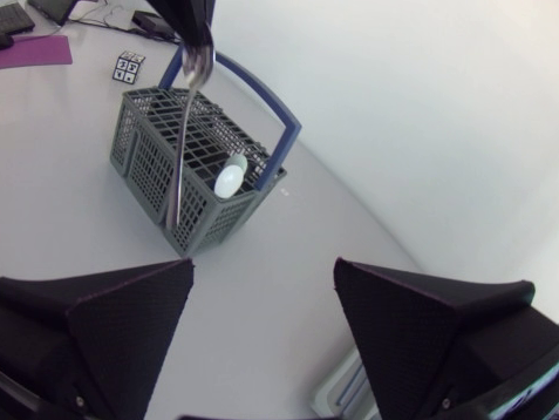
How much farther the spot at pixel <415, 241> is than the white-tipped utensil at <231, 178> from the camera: 47 cm.
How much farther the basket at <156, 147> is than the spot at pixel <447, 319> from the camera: 23 cm.
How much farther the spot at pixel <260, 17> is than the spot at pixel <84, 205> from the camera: 47 cm.
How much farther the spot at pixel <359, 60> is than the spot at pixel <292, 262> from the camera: 21 cm.
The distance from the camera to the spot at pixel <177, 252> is 33 cm.
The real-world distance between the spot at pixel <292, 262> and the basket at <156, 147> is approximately 28 cm.
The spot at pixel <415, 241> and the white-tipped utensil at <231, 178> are 66 cm apart.
